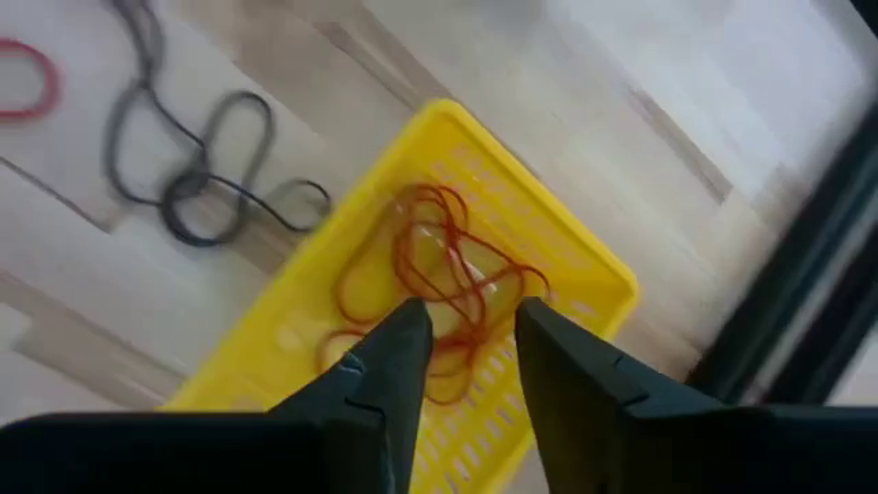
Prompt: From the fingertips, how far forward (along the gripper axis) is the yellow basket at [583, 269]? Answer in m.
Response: Around 0.075 m forward.

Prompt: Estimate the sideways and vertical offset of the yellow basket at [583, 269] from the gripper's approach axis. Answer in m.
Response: The gripper should go 0.050 m right and 0.020 m down.

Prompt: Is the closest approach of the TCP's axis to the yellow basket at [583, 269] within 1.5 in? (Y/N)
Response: N

